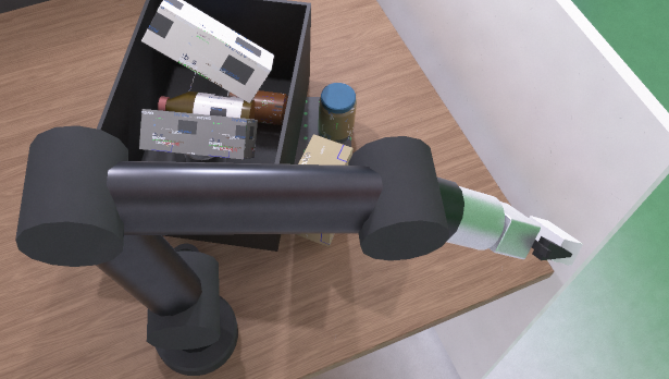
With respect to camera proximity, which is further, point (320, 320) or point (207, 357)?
point (320, 320)

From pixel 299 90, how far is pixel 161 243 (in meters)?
0.49

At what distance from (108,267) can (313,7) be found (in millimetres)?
926

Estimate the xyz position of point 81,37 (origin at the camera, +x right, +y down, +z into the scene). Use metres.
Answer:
(-0.555, -0.332, 1.437)

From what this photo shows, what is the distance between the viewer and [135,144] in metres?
1.23

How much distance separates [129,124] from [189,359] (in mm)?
430

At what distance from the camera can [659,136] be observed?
36.18 inches

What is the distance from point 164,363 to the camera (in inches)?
42.67

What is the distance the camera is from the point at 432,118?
1.37 m

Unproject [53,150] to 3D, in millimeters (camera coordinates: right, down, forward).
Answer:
(-285, -39, 669)

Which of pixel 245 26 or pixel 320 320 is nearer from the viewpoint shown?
pixel 320 320

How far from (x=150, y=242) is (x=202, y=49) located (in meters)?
0.42

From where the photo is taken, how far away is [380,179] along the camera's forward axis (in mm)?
767

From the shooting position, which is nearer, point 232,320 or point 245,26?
point 232,320

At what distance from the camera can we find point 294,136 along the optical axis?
48.25 inches

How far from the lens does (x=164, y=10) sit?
3.457 feet

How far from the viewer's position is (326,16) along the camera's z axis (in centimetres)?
149.9
